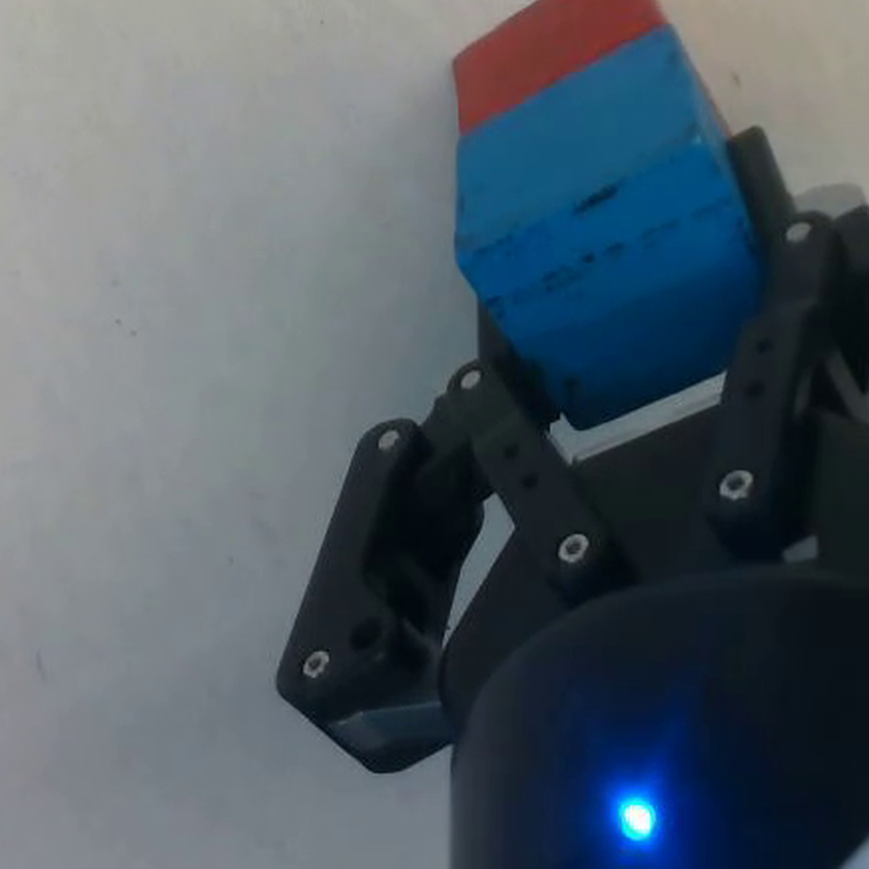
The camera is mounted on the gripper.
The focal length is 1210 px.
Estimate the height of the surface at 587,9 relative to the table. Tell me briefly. It's 25 mm up.
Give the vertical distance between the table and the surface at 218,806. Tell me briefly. Its height is 0 mm.
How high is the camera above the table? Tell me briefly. It's 289 mm up.
